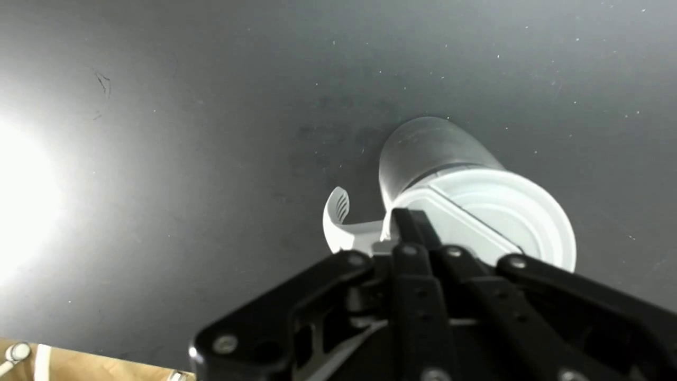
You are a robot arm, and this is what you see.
- Can you tell if the spot at column 581, row 129 is more than 900 mm away from the camera?
- No
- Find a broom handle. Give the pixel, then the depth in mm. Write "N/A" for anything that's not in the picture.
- N/A
- What's the z-distance of the spot at column 458, row 119 from the camera?
- 391 mm from the camera.
- Is the spot at column 552, row 110 farther from the camera than the white lid, or is it the other way around? Write "N/A" for anything that's not in the picture.
- Probably the spot at column 552, row 110.
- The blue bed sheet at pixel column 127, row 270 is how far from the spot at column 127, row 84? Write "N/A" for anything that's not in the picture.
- N/A
